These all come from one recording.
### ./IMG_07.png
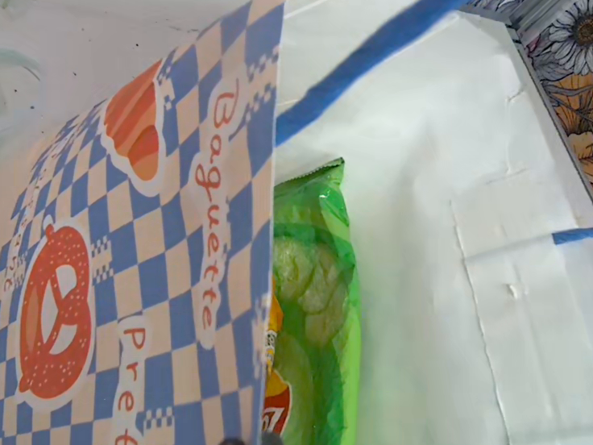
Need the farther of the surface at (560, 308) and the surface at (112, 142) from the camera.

surface at (560, 308)

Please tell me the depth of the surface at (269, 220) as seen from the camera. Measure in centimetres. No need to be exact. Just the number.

10

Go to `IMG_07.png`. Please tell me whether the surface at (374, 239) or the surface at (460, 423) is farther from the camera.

surface at (374, 239)

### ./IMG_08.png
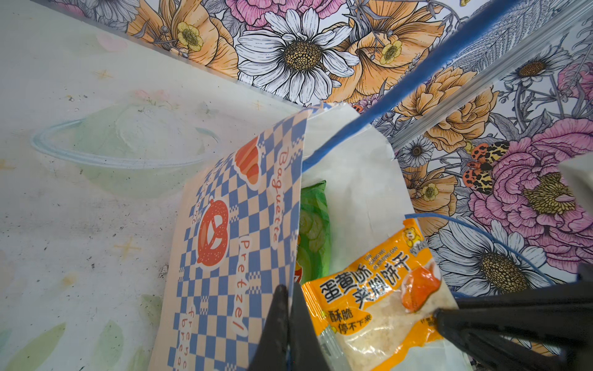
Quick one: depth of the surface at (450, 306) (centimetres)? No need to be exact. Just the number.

14

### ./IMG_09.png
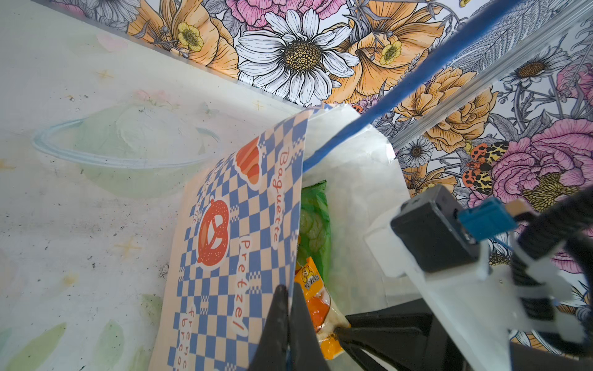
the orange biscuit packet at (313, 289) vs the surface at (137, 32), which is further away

surface at (137, 32)

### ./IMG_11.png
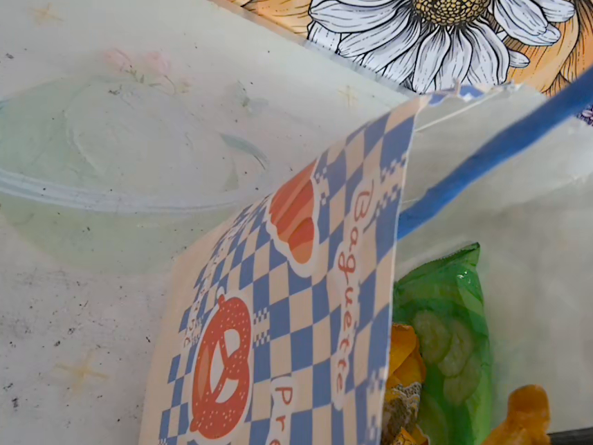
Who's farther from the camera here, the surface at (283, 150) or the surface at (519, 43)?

surface at (519, 43)

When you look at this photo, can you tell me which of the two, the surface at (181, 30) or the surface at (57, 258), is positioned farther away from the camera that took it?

surface at (181, 30)

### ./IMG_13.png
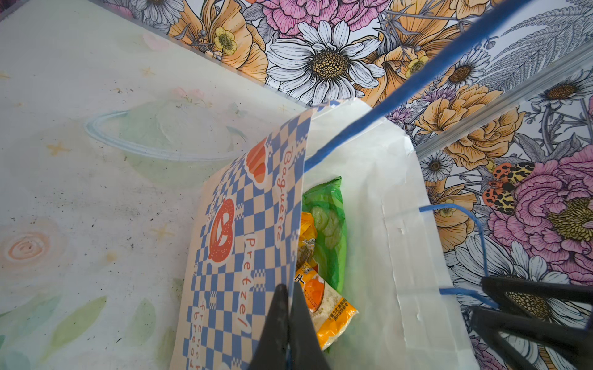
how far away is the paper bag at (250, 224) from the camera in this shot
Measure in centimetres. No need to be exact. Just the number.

14

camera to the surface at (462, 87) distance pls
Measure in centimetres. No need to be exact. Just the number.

66

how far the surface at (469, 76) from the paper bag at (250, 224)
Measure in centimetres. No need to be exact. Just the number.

82

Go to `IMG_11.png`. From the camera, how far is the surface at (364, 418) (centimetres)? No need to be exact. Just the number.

9

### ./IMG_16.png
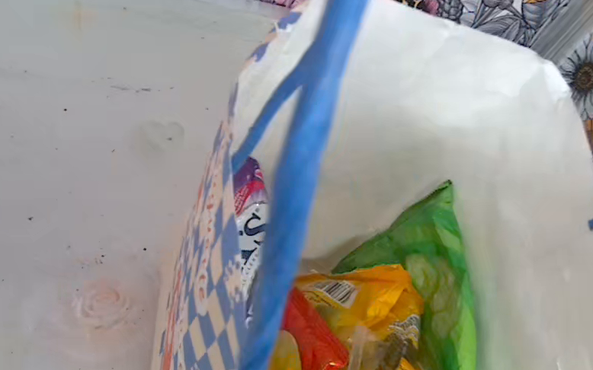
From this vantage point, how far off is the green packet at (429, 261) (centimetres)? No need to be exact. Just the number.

35

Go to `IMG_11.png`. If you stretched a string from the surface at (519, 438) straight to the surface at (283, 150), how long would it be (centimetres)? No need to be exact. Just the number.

40

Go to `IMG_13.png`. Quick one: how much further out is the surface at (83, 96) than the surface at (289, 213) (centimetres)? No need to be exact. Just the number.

25

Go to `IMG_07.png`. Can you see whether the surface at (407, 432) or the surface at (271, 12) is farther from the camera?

surface at (407, 432)

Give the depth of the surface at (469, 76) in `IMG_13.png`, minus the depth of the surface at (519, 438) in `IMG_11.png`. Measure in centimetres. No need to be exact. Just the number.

47

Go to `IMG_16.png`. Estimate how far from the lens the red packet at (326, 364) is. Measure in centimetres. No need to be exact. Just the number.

30

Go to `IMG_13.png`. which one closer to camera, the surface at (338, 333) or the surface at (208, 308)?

surface at (208, 308)

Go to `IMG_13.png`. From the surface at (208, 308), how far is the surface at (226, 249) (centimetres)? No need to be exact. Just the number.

5

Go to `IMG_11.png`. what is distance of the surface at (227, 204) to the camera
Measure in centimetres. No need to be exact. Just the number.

46

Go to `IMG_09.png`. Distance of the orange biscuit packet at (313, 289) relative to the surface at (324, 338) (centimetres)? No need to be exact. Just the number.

4

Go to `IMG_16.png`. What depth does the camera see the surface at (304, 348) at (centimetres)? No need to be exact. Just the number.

32

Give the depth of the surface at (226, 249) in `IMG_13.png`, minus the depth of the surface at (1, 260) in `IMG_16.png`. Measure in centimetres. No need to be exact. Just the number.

-25

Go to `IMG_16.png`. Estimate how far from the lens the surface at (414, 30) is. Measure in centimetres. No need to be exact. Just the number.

28

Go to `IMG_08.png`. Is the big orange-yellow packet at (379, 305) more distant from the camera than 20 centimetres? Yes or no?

No

